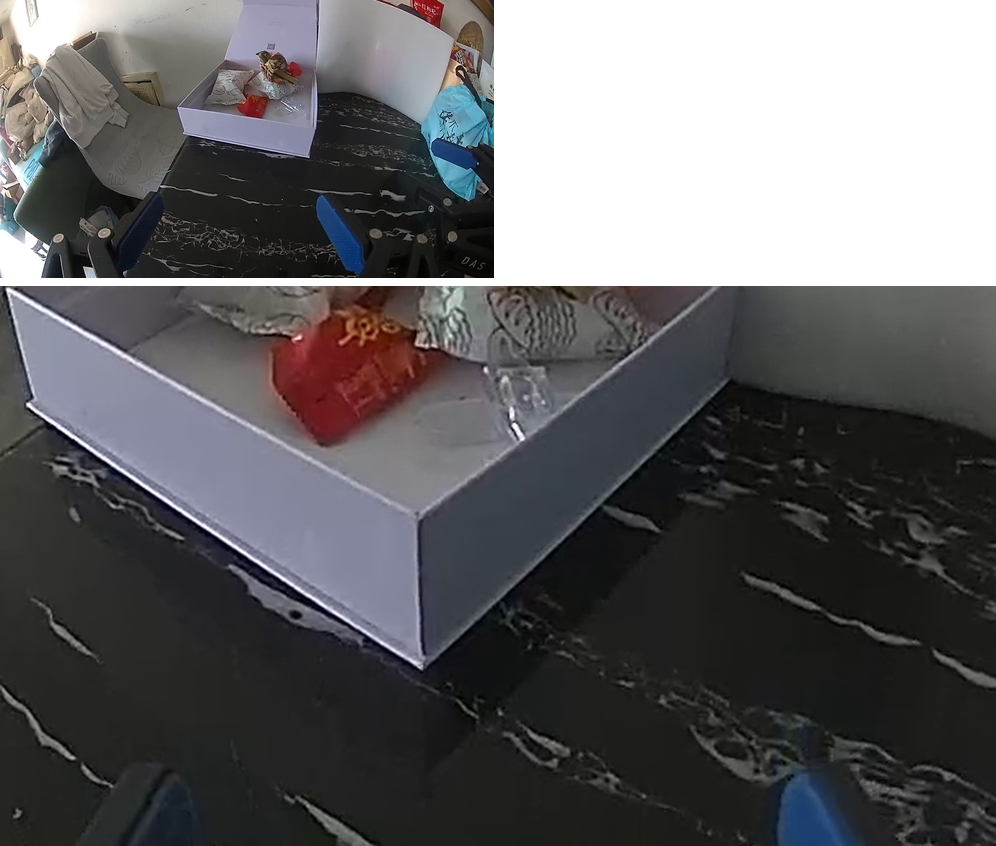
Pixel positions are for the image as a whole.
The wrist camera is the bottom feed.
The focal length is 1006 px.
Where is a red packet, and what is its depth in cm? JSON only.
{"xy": [354, 376], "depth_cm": 38.4}
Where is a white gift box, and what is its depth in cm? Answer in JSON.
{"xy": [237, 425], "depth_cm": 29.6}
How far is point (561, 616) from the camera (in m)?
0.317
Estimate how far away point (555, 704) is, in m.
0.290
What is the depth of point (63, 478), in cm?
36.6
